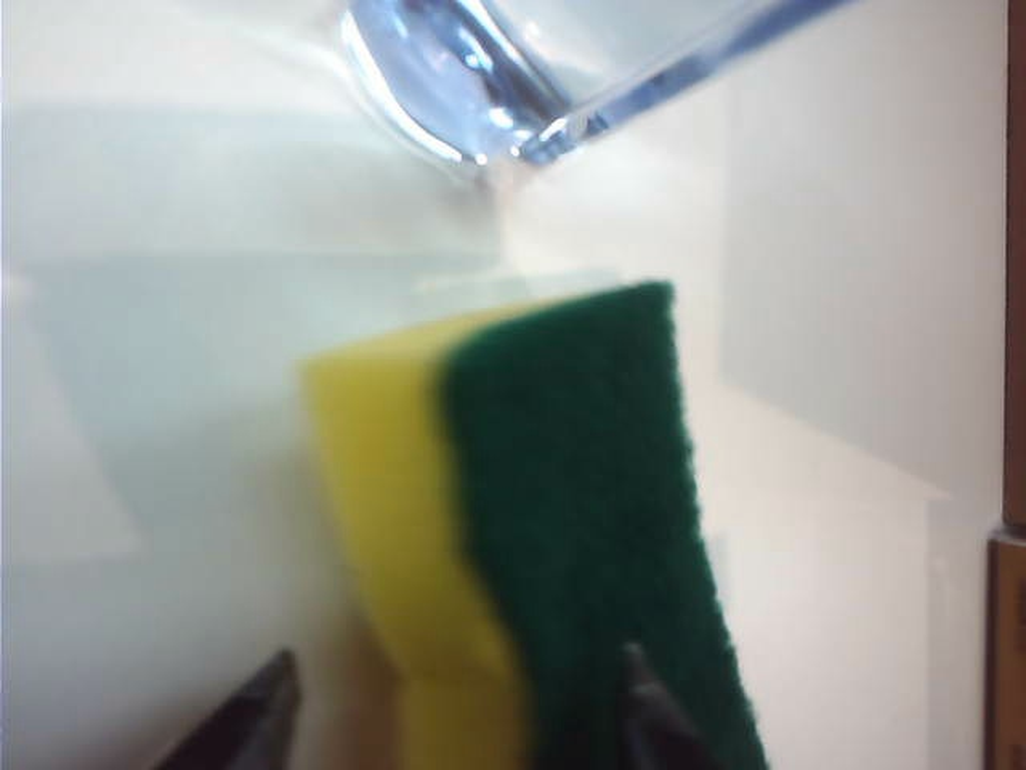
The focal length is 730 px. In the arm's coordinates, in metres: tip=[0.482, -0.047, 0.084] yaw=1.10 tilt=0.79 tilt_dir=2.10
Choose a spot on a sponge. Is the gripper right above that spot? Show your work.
Sponge: pixel (531, 531)
Spot straight below the gripper: (366, 623)
Gap right in the image ≈ 0.023 m
Gap up in the image ≈ 0.016 m
Image right, in the arm's axes = (cos(yaw), sin(yaw)) = (cos(1.10), sin(1.10)) = (0.454, 0.891)
Image up, in the arm's axes = (-sin(yaw), cos(yaw)) = (-0.891, 0.454)
Move = gap right × image right + gap up × image up = 0.023 × (0.454, 0.891) + 0.016 × (-0.891, 0.454) = (-0.004, 0.028) m
Goal = tip + move = (0.482, -0.047) + (-0.004, 0.028) = (0.478, -0.019) m
Distance to move = √((-0.004)² + 0.028²) = 0.028 m
Lined up (within 0.02 m)? 0.028 ≥ 0.02, so no
